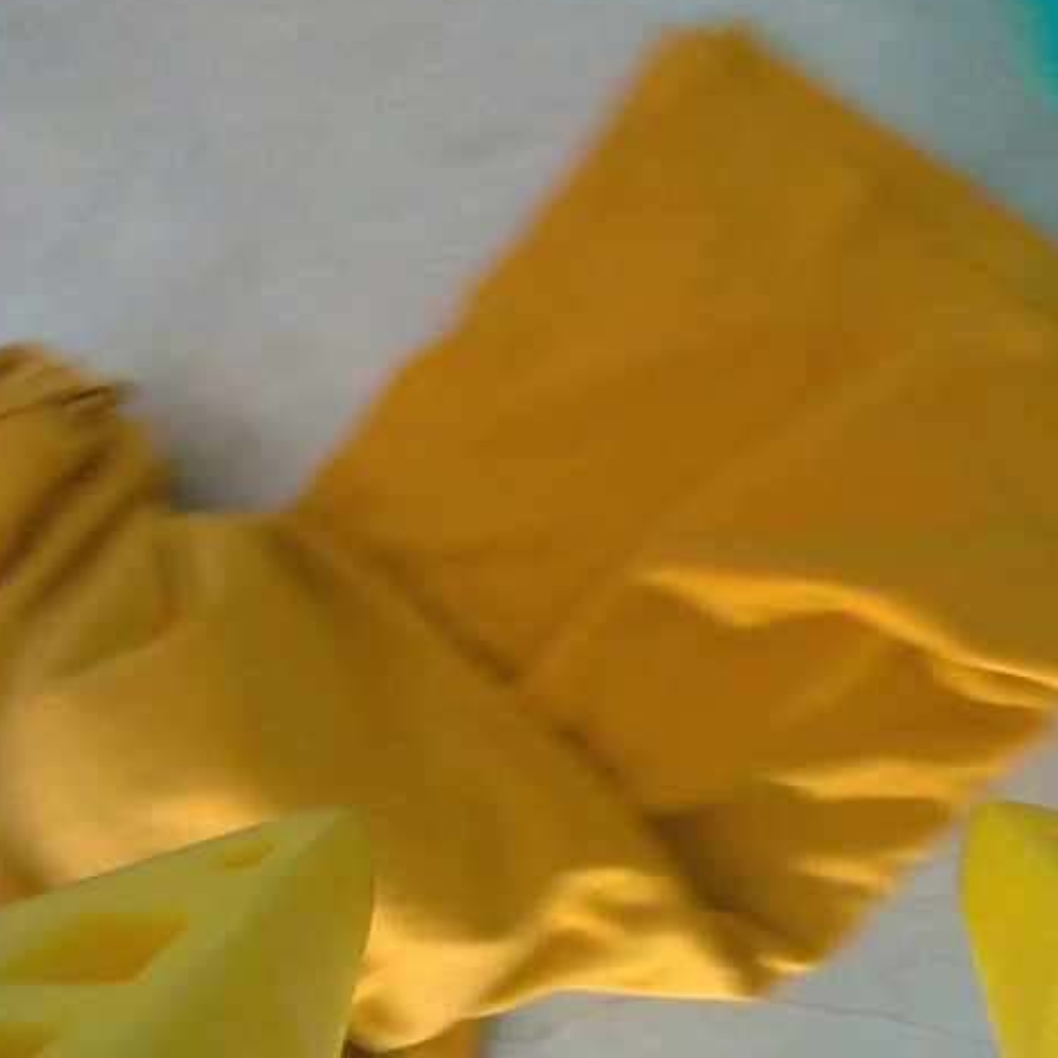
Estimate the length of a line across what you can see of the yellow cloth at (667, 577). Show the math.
Real span ≈ 23.6 cm
Edge pixels: (542, 217), (803, 967)
Span in pixels = √((803 - 542)² + (967 - 217)²) = 794 px
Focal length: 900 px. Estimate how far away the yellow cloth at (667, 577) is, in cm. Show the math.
Depth = focal length × real span / span in pixels = 900 × 23.6 / 794 = 26.8 cm
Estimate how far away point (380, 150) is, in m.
0.320
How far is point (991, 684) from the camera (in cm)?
22.3
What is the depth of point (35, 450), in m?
0.269
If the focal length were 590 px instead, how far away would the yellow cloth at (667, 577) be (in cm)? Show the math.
Depth = focal length × real span / span in pixels = 590 × 23.6 / 794 = 17.5 cm
